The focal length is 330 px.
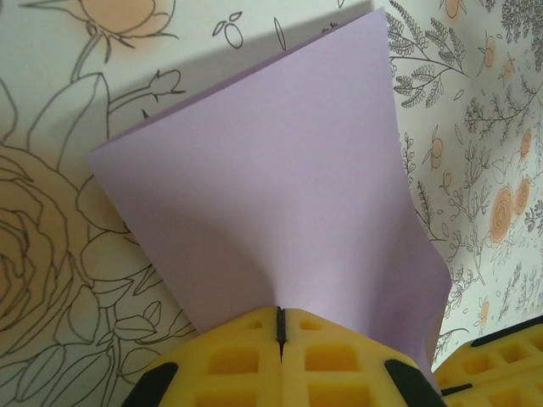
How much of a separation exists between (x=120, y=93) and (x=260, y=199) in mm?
41

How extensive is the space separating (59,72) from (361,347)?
3.09 inches

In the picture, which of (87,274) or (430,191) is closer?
(87,274)

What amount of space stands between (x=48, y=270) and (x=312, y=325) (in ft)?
0.188

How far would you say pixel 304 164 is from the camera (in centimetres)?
9.7

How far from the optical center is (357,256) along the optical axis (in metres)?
0.121

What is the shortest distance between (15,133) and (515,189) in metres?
0.272

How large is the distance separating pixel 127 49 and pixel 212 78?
0.062 feet

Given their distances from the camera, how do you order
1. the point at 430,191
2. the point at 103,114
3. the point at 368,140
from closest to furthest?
1. the point at 103,114
2. the point at 368,140
3. the point at 430,191

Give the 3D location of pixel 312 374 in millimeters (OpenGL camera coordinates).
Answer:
(7, -31, -61)

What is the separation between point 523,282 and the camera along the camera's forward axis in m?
0.275

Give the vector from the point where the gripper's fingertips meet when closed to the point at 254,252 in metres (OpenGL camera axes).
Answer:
(-0.007, 0.021, 0.004)

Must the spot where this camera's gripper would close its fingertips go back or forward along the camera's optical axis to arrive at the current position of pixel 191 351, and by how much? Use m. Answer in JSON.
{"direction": "back", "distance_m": 0.025}

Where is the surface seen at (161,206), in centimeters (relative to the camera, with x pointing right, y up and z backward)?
(-2.5, -0.1, -7.2)

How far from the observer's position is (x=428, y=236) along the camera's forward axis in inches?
6.07

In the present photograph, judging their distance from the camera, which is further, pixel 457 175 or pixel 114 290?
pixel 457 175

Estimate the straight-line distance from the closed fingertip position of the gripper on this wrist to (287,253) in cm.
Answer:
2.0

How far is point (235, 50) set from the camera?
7.9 centimetres

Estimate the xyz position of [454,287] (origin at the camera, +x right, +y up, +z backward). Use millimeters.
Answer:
(101, -47, -184)

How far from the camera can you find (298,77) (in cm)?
9.1

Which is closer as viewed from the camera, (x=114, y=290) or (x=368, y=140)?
(x=114, y=290)

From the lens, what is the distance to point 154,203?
71mm

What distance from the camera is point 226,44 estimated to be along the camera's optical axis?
77 millimetres

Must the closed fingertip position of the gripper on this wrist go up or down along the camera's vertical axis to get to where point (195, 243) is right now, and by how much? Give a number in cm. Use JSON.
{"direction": "up", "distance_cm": 2.5}

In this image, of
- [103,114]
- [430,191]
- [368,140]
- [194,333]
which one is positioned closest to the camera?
[103,114]

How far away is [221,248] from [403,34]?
102 mm

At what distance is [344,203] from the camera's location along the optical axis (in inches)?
4.39
